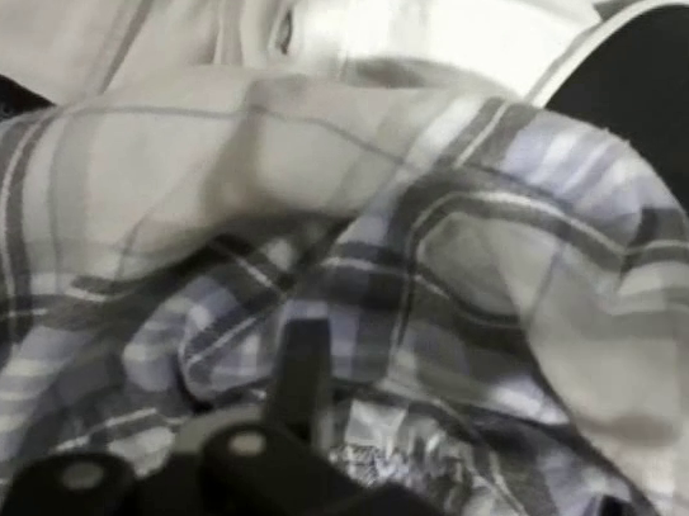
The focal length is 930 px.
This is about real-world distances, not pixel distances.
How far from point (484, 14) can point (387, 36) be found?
0.029 meters

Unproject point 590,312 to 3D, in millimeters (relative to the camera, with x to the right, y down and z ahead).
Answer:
(51, 11, 190)

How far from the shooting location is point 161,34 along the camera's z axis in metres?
0.262

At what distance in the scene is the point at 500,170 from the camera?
0.647 ft

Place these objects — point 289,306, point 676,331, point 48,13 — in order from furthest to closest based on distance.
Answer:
point 48,13, point 289,306, point 676,331

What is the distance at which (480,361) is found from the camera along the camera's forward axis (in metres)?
0.199

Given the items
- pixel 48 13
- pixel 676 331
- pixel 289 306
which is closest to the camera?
pixel 676 331

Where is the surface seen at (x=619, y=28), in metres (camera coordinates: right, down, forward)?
(0.079, -0.066, 0.261)

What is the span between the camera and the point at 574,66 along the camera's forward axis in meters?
0.262

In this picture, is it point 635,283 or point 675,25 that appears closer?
point 635,283

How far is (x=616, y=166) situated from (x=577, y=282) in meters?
0.026

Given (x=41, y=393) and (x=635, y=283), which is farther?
(x=41, y=393)

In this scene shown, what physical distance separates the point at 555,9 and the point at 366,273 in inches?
4.54

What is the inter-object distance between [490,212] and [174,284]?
0.076 metres

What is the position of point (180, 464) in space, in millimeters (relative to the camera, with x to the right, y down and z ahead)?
(-21, 27, 121)

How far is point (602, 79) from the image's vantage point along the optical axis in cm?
26.0

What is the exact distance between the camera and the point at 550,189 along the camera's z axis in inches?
7.69

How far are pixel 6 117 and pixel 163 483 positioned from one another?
0.172m

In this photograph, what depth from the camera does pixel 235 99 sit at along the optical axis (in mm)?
215

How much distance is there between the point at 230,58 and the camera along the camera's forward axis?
264 millimetres

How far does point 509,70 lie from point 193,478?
0.609 ft

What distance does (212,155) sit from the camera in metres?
0.213

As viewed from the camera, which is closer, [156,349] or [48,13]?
[156,349]
